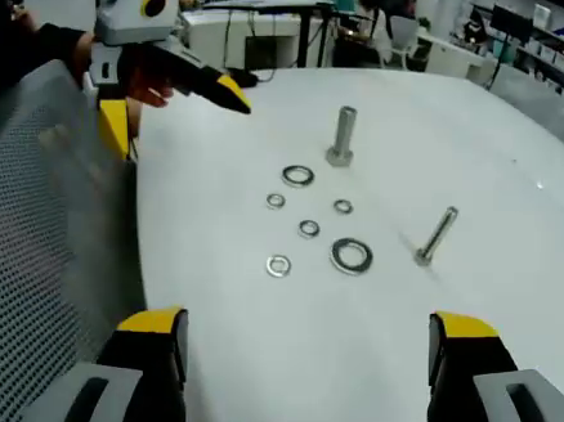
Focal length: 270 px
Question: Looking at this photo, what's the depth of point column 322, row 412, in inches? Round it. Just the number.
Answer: 5

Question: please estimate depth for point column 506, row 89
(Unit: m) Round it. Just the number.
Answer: 0.78

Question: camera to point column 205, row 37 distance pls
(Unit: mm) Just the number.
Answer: 1775

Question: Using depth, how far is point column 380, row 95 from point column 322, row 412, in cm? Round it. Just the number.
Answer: 56

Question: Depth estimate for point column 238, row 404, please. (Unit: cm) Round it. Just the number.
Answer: 13

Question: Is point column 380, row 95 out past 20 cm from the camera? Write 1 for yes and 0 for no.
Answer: 1

